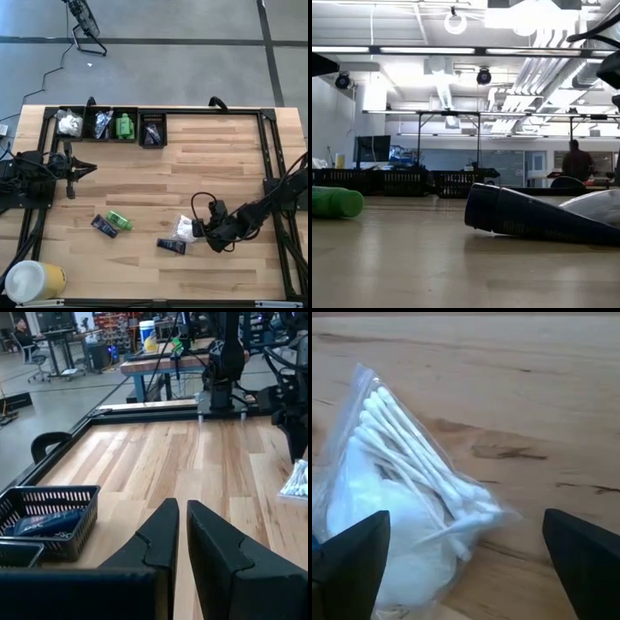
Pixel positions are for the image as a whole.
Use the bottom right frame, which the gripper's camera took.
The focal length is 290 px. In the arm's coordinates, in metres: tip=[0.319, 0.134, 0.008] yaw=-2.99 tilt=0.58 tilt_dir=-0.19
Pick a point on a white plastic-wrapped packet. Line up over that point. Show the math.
White plastic-wrapped packet: at (400, 496)
Spot straight below the gripper: (478, 515)
Error right in the image ≈ -0.036 m
Error up in the image ≈ 0.004 m
Image right, in the arm's axes = (cos(yaw), sin(yaw)) = (cos(-2.99), sin(-2.99)) = (-0.989, -0.151)
Image up, in the arm's axes = (-sin(yaw), cos(yaw)) = (0.151, -0.989)
Move = error right * image right + error up * image up = -0.036 * (-0.989, -0.151) + 0.004 * (0.151, -0.989) = (0.036, 0.001) m
Target = tip + move = (0.319, 0.134) + (0.036, 0.001) = (0.355, 0.135) m
Length of the move = sqrt(0.036^2 + 0.001^2) = 0.036 m
Lined up to begin with (within 0.02 m)? 0.036 >= 0.02, so no
